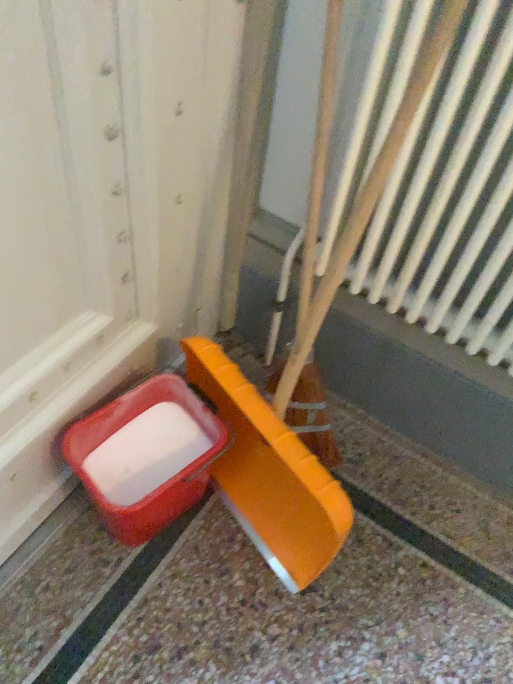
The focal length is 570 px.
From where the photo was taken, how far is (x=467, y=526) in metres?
1.39

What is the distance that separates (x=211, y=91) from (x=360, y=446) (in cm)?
95

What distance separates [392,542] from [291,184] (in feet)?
2.91

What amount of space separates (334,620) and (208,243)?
90 centimetres

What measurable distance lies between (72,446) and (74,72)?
78 centimetres

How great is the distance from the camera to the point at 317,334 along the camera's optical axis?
1518mm

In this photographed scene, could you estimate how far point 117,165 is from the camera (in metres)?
0.96

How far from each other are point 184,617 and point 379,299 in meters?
0.82

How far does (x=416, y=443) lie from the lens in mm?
1526

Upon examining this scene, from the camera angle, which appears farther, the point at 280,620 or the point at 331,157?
the point at 280,620

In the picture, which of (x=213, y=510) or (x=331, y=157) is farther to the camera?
(x=213, y=510)

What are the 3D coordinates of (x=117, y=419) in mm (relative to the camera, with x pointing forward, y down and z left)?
(1231, 184, 300)

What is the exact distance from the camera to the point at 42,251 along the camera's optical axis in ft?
2.99

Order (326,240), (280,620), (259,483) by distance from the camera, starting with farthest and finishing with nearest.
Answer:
(259,483)
(280,620)
(326,240)

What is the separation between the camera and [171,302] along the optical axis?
1.34 m

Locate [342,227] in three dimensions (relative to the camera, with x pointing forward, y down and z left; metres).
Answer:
(1.08, -0.21, -0.17)

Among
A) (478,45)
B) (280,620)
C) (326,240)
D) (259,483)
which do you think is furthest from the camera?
(259,483)

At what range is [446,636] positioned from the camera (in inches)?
48.0

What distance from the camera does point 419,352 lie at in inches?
53.5

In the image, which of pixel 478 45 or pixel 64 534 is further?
pixel 64 534

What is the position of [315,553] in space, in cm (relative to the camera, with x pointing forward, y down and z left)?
(124, 48, -13)

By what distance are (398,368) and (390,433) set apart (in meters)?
0.22

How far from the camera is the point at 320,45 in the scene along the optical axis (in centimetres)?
110
